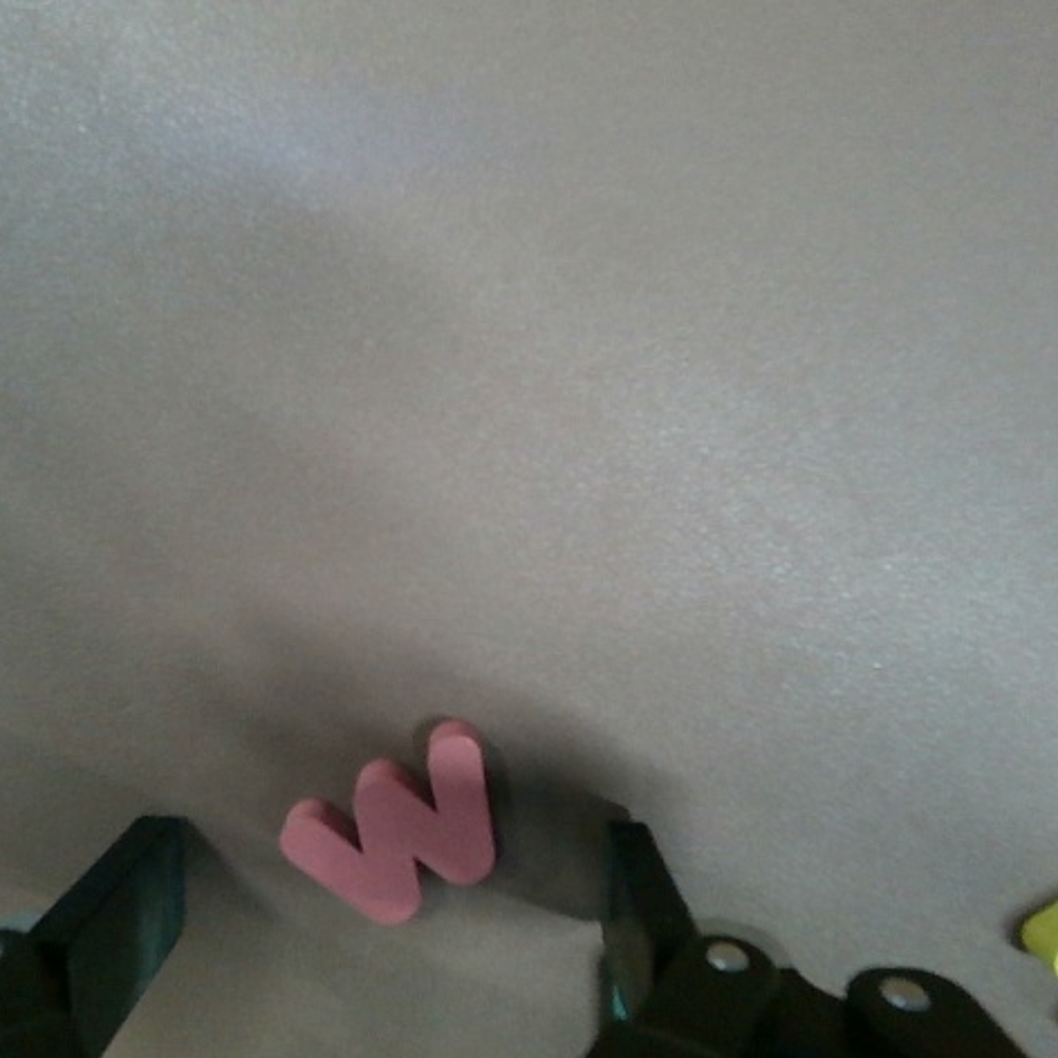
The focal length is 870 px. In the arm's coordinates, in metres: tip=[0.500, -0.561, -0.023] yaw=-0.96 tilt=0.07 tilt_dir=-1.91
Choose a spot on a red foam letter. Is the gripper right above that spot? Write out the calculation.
Red foam letter: at (397, 832)
Spot straight below the gripper: (391, 876)
Gap right in the picture ≈ 0.002 m
Gap up in the picture ≈ 0.019 m
Picture right, in the arm's axes = (cos(yaw), sin(yaw)) = (cos(-0.96), sin(-0.96)) = (0.574, -0.819)
Picture up, in the arm's axes = (-sin(yaw), cos(yaw)) = (0.819, 0.574)
Move = gap right × picture right + gap up × picture up = 0.002 × (0.574, -0.819) + 0.019 × (0.819, 0.574) = (0.017, 0.009) m
Goal = tip + move = (0.500, -0.561) + (0.017, 0.009) = (0.517, -0.552) m
Distance to move = √(0.017² + 0.009²) = 0.019 m
Lined up (within 0.02 m)? 0.019 < 0.02, so yes
